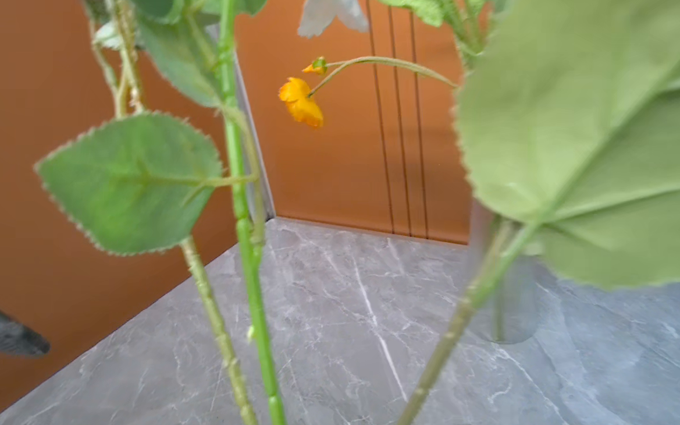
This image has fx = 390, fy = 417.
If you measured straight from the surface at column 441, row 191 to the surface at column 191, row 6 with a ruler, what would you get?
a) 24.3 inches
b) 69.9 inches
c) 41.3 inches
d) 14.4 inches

a) 24.3 inches

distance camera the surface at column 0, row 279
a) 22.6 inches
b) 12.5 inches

a) 22.6 inches

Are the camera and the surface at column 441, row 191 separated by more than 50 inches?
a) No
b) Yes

a) No

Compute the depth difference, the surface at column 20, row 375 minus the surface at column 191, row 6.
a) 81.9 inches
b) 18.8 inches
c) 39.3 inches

b) 18.8 inches

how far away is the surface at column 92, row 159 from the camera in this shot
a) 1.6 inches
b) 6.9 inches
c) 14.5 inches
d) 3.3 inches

d) 3.3 inches

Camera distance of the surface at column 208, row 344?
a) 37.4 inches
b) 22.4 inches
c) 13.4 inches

b) 22.4 inches

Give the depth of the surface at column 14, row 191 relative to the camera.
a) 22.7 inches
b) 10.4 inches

a) 22.7 inches

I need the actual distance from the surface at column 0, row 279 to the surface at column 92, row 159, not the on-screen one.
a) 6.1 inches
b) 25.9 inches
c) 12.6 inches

b) 25.9 inches

